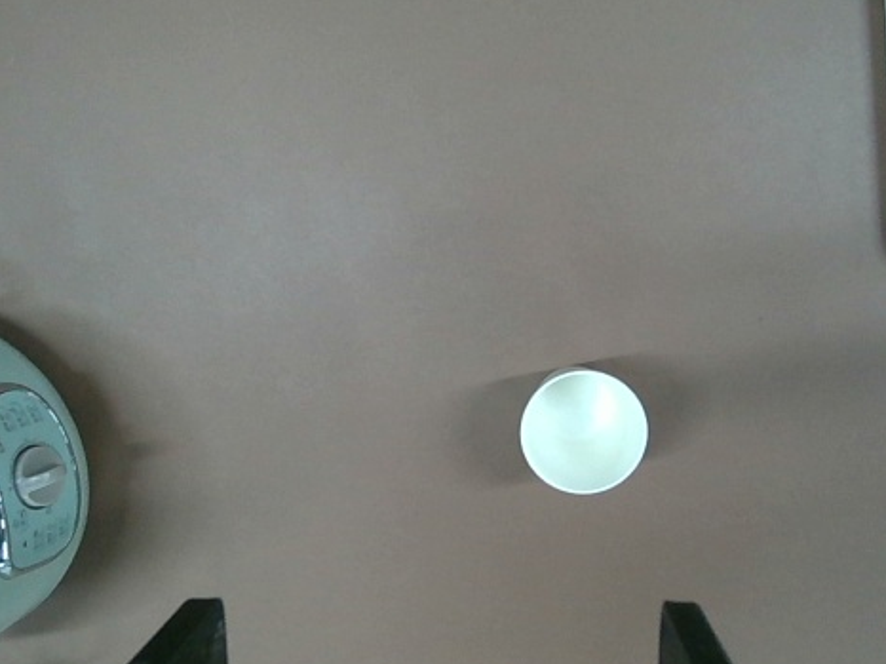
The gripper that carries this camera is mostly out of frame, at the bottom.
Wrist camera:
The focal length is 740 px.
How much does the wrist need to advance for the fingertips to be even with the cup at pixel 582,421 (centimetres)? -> For the fingertips to be even with the cup at pixel 582,421, the arm must advance 35.9 centimetres.
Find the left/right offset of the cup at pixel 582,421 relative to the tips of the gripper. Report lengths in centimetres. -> The TCP must translate sideways to align with the cup at pixel 582,421, by 7.6 centimetres right.
